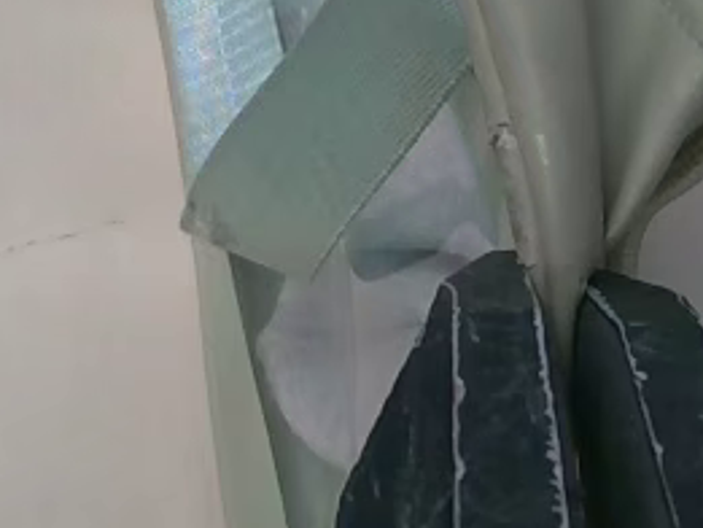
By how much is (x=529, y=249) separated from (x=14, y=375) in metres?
0.168

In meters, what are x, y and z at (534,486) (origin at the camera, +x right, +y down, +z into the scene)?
(0.011, 0.013, 0.064)

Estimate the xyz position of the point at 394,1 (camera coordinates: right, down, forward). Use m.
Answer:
(0.005, -0.028, 0.113)

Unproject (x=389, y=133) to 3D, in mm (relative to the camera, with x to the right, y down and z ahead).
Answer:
(4, -15, 123)

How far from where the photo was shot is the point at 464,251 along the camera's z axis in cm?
12.2

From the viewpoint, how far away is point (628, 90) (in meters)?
0.098

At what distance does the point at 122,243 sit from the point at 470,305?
18.1 cm

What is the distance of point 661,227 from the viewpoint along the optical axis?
0.102 metres

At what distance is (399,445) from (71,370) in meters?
0.178

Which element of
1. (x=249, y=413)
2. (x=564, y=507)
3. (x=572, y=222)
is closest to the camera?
(x=564, y=507)

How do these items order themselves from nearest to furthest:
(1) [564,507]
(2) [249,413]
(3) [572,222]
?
(1) [564,507], (3) [572,222], (2) [249,413]

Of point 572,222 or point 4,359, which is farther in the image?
point 4,359

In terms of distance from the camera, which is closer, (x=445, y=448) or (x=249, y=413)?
(x=445, y=448)

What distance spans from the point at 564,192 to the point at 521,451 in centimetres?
3.1

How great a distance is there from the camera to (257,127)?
147mm

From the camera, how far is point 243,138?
151 millimetres

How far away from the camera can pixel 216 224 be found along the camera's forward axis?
6.72 inches

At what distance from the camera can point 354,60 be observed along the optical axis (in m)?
0.124

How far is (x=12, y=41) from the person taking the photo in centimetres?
27.5

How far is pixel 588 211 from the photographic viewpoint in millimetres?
91

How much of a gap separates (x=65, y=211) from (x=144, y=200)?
0.018 metres

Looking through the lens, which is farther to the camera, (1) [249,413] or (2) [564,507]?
(1) [249,413]
